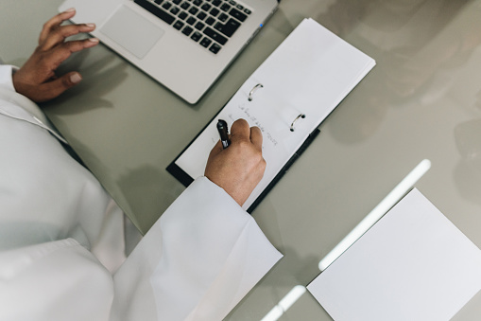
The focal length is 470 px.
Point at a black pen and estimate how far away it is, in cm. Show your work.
Location: (223, 133)
Edges: (220, 119), (226, 148)
Apparent span = √((226 − 220)² + (148 − 119)²) = 30 px
Actual span ≈ 5.0 cm
Depth = focal length × actual span / apparent span = 470 × 5.0 / 30 = 78.3 cm
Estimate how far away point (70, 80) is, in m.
0.932
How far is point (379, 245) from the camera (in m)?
0.775
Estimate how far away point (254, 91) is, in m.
0.883
